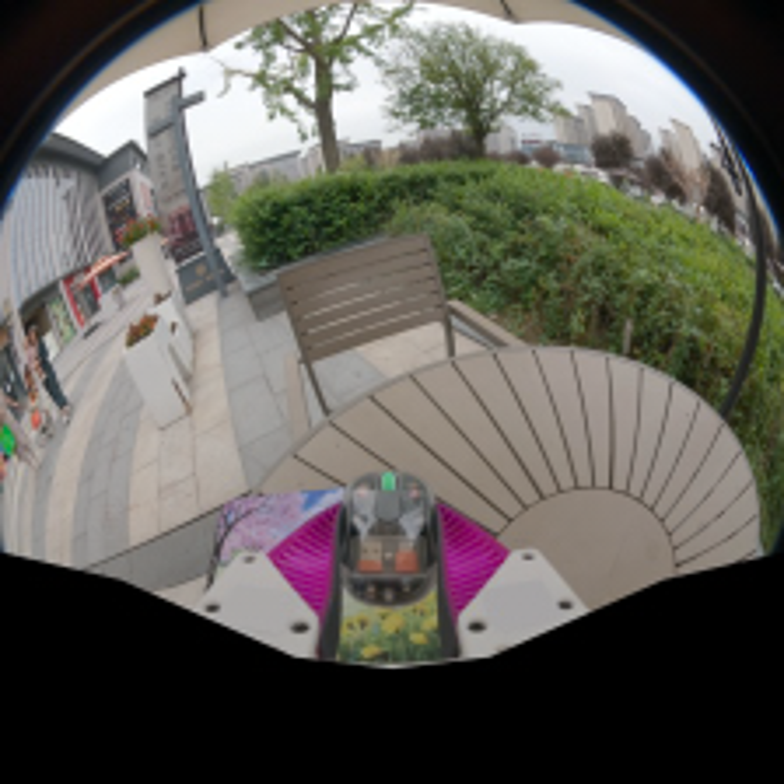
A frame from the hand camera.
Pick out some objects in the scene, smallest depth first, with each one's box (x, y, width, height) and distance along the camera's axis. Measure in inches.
- brown slatted chair: [276, 234, 246, 204], 35.9 in
- white planter: [122, 318, 67, 109], 62.3 in
- white planter: [150, 298, 42, 80], 88.5 in
- white planter: [133, 234, 39, 60], 126.9 in
- green tree: [206, 164, 32, 60], 140.2 in
- green tree: [532, 144, 32, 24], 151.4 in

